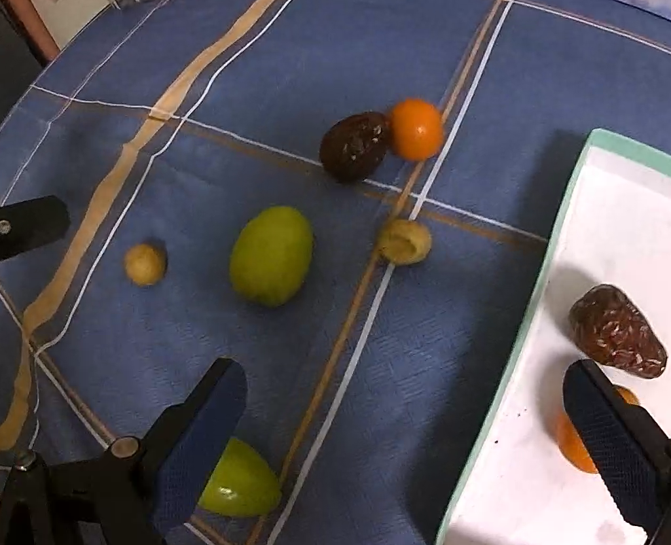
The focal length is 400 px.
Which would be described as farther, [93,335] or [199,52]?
[199,52]

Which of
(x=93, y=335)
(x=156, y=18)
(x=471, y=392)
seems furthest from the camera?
(x=156, y=18)

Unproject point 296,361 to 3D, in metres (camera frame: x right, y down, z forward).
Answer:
(-0.020, 0.044, 0.194)

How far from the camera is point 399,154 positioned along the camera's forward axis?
8.37 inches

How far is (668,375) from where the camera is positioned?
14.0 centimetres

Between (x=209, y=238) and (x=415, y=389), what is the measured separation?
0.147 meters

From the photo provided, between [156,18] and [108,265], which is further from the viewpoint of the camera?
[156,18]

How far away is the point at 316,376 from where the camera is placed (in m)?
0.189

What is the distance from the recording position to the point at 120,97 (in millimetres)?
333

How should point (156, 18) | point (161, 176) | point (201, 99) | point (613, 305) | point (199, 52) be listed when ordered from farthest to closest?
1. point (156, 18)
2. point (199, 52)
3. point (201, 99)
4. point (161, 176)
5. point (613, 305)

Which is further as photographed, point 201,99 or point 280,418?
point 201,99

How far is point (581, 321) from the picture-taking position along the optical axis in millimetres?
143

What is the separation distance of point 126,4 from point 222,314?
21.98 inches

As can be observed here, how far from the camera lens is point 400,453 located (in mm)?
166

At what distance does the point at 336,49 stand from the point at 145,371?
0.262 metres

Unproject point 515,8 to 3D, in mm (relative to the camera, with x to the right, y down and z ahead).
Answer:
(143, -222, 258)

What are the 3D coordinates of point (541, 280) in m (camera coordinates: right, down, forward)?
(0.086, 0.004, 0.152)

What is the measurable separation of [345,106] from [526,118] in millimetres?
118

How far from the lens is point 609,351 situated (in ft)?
0.442

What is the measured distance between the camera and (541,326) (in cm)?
16.9

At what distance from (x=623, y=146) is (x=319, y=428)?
21.4 centimetres

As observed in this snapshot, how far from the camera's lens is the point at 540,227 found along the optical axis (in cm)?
18.9

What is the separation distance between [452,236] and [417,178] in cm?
4.1
